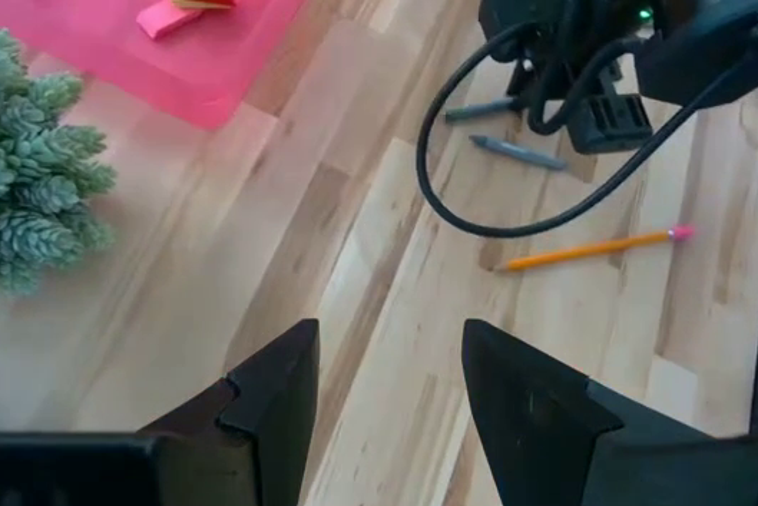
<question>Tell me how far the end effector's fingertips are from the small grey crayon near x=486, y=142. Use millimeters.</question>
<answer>321</answer>
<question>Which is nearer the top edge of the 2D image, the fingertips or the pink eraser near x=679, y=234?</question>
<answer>The pink eraser near x=679, y=234</answer>
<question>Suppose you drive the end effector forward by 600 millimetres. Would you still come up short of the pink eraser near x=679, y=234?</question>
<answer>No</answer>
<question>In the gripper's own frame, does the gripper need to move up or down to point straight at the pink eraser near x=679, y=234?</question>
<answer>down</answer>
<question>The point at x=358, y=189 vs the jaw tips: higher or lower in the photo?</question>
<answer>Higher</answer>
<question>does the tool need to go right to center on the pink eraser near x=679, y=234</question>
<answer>Yes</answer>
